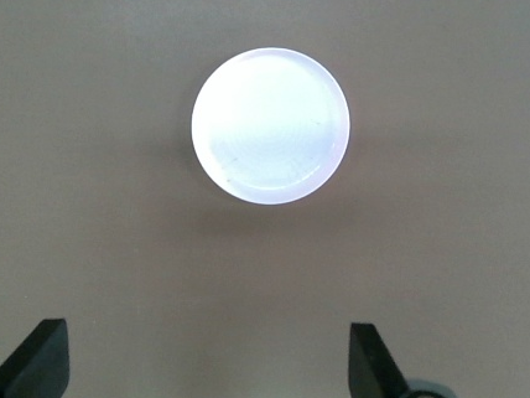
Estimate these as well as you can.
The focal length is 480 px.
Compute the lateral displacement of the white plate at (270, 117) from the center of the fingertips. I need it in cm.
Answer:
Right by 4.6cm
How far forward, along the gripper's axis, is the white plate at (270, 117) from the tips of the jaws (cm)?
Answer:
41.5cm
